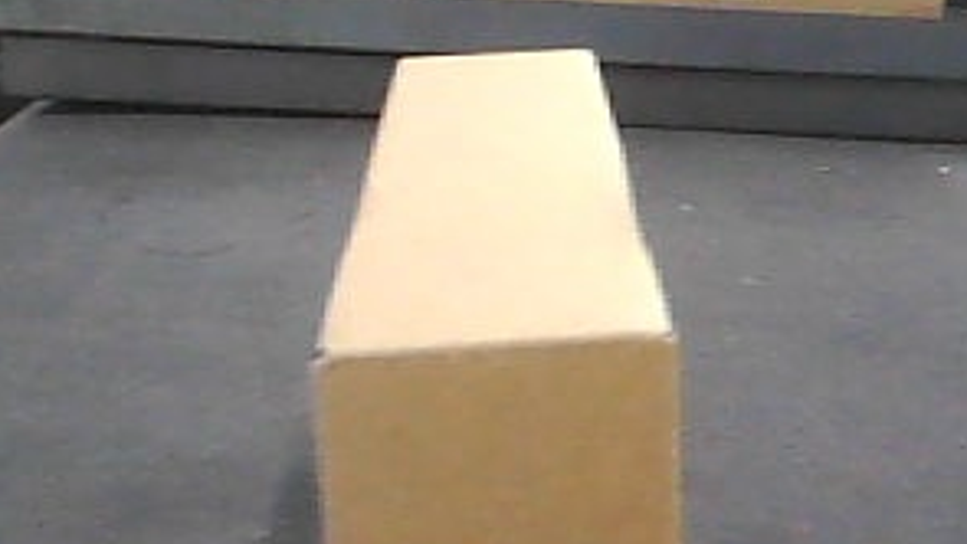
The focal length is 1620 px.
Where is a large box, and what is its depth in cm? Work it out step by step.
Position in the image: (499, 349)
Edge pixels: (317, 376), (677, 362)
Size in the image = √((677 − 317)² + (376 − 362)²) = 360 px
Physical size ≈ 5.4 cm
Distance from the camera = focal length × physical size ÷ size in the image = 1620 × 5.4 ÷ 360 = 24.3 cm
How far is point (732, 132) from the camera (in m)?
1.02
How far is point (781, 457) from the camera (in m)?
0.57
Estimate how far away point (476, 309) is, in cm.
25.1
